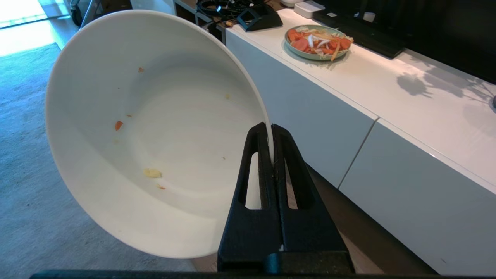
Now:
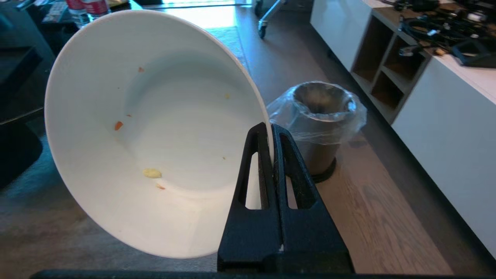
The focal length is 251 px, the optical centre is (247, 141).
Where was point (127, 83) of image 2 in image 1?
moved
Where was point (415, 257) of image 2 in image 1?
out of view
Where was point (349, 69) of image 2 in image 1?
hidden
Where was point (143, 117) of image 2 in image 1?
moved
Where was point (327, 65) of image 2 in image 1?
hidden
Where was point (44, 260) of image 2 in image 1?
out of view
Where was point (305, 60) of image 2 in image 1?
hidden
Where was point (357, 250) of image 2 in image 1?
out of view
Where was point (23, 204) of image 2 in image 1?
out of view
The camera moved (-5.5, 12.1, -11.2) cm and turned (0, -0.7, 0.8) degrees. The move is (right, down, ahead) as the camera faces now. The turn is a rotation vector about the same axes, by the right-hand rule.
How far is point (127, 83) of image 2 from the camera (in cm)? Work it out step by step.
Match in image 1: it moved, so can't triangulate
Estimated depth ~ 15.4 cm
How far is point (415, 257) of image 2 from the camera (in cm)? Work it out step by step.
Match in image 1: out of view, so can't triangulate
Estimated depth ~ 75.4 cm
